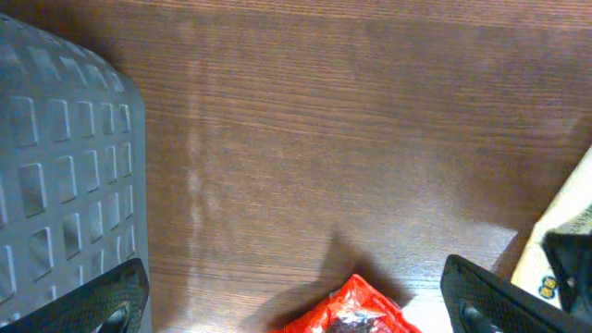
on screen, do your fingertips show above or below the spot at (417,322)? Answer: above
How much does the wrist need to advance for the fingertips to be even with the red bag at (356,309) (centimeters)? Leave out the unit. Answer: 12.0
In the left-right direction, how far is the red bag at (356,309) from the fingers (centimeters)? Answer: 5.5 to the right
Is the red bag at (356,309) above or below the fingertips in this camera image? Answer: below
